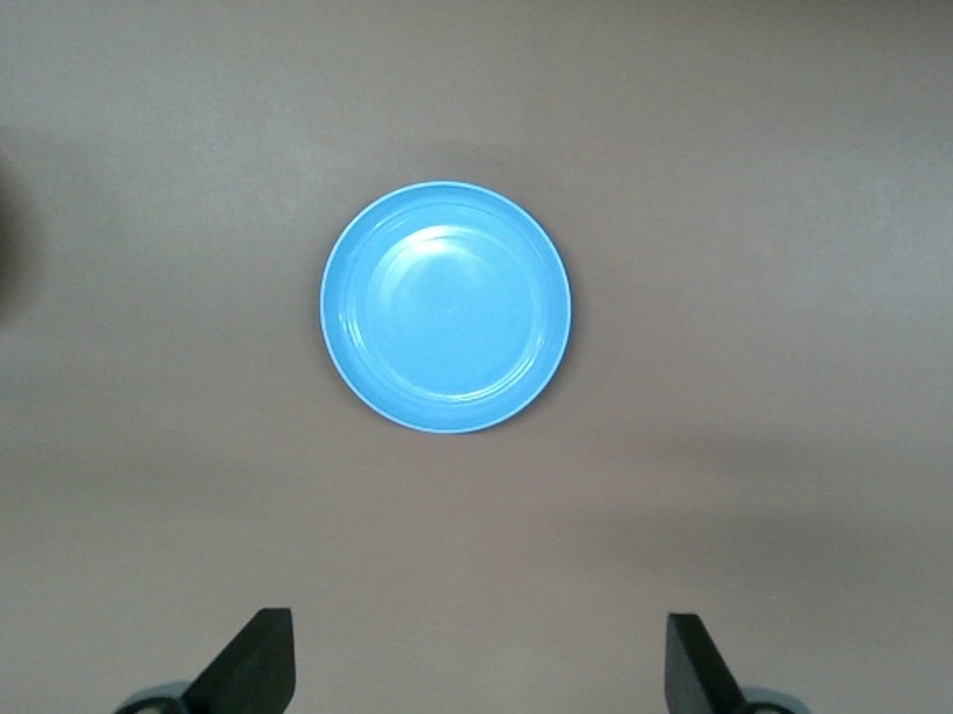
Question: So is the blue plate at (445, 293) left of the fingers, or right of them?
Answer: left

Question: how far till the fingertips are even with the blue plate at (445, 293)
[centimetres] A rough figure will do.
Answer: approx. 37 centimetres

Question: In the tool frame, what's the up-or-down component of the offset to the blue plate at (445, 293) from the tool axis (centimetres)? A rough figure will do.
Answer: up by 10 centimetres

